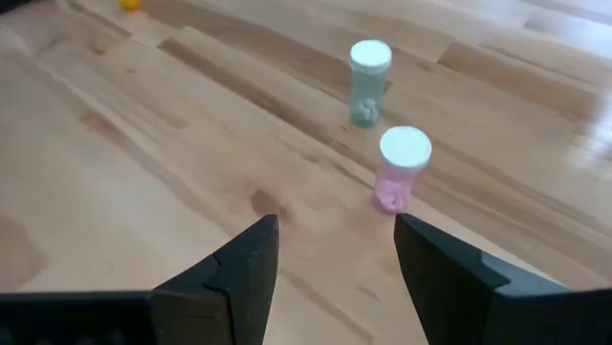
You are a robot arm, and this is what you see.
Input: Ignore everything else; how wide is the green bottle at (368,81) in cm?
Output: roughly 2.3 cm
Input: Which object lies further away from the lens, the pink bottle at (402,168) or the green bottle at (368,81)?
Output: The green bottle sits farther back.
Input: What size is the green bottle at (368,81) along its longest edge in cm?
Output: around 6.5 cm
